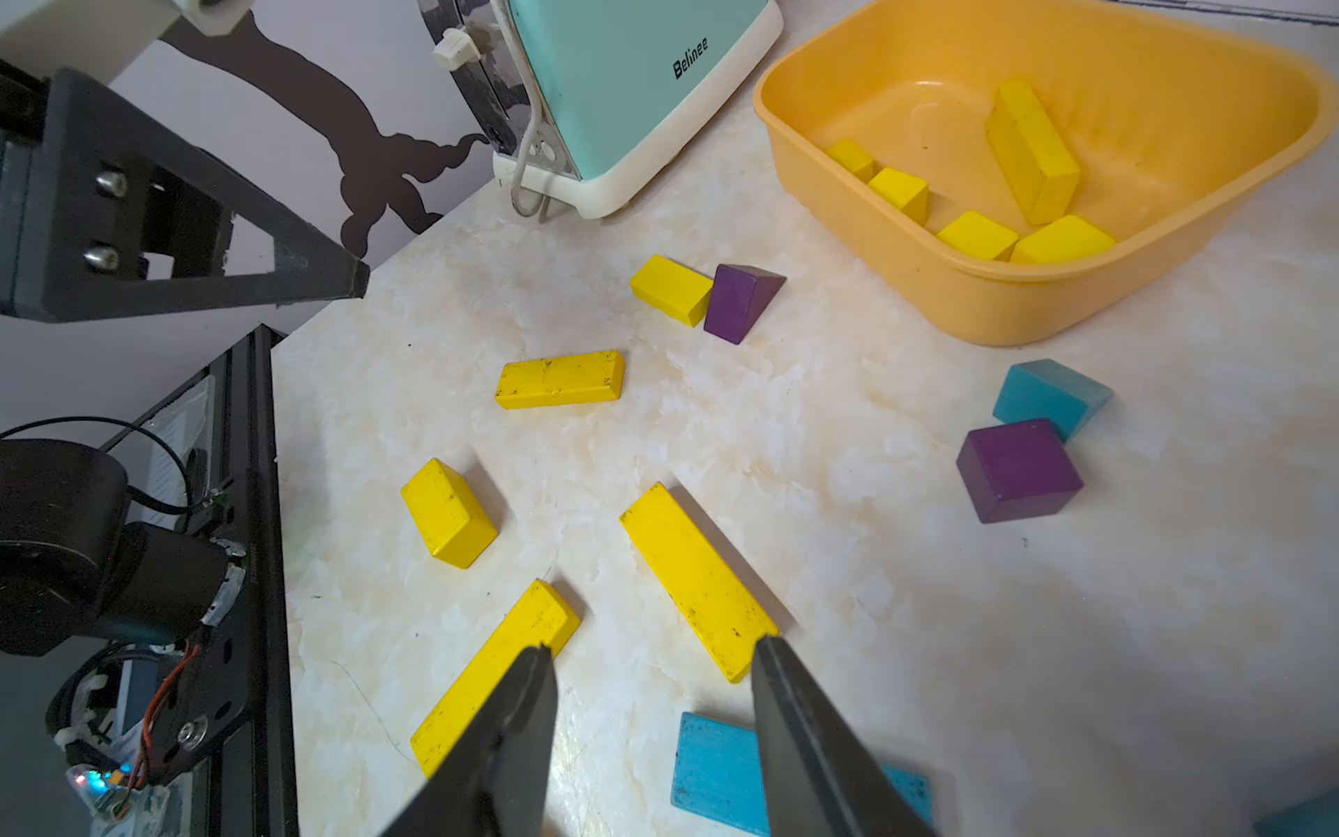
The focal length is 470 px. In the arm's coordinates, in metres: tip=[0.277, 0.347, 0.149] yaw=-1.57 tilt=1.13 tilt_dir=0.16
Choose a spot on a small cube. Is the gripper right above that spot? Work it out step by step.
Small cube: at (1020, 478)
Where the gripper would land: (748, 724)
Offset right in the image ≈ 0.118 m
Offset up in the image ≈ 0.074 m
Image right, in the arm's axes = (cos(yaw), sin(yaw)) = (cos(-1.57), sin(-1.57)) = (0.001, -1.000)
Image up, in the arm's axes = (-sin(yaw), cos(yaw)) = (1.000, 0.001)
Move = offset right × image right + offset up × image up = 0.118 × (0.001, -1.000) + 0.074 × (1.000, 0.001) = (0.074, -0.118) m
New position = tip + move = (0.277, 0.347) + (0.074, -0.118) = (0.351, 0.229) m
Distance to move = √(0.074² + (-0.118)²) = 0.139 m
Lined up (within 0.02 m)? 0.139 ≥ 0.02, so no
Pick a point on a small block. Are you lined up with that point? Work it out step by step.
Small block: at (541, 620)
Where the gripper would land: (748, 724)
Offset right in the image ≈ -0.099 m
Offset up in the image ≈ 0.042 m
Image right, in the arm's axes = (cos(yaw), sin(yaw)) = (cos(-1.57), sin(-1.57)) = (0.001, -1.000)
Image up, in the arm's axes = (-sin(yaw), cos(yaw)) = (1.000, 0.001)
Move = offset right × image right + offset up × image up = -0.099 × (0.001, -1.000) + 0.042 × (1.000, 0.001) = (0.042, 0.099) m
New position = tip + move = (0.277, 0.347) + (0.042, 0.099) = (0.319, 0.446) m
Distance to move = √(0.042² + 0.099²) = 0.108 m
Lined up (within 0.02 m)? 0.108 ≥ 0.02, so no
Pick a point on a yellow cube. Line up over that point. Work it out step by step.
Yellow cube: at (1071, 239)
Where the gripper would land: (748, 724)
Offset right in the image ≈ 0.178 m
Offset up in the image ≈ 0.177 m
Image right, in the arm's axes = (cos(yaw), sin(yaw)) = (cos(-1.57), sin(-1.57)) = (0.001, -1.000)
Image up, in the arm's axes = (-sin(yaw), cos(yaw)) = (1.000, 0.001)
Move = offset right × image right + offset up × image up = 0.178 × (0.001, -1.000) + 0.177 × (1.000, 0.001) = (0.177, -0.178) m
New position = tip + move = (0.277, 0.347) + (0.177, -0.178) = (0.454, 0.169) m
Distance to move = √(0.177² + (-0.178)²) = 0.251 m
Lined up already (within 0.02 m)? 0.251 ≥ 0.02, so no
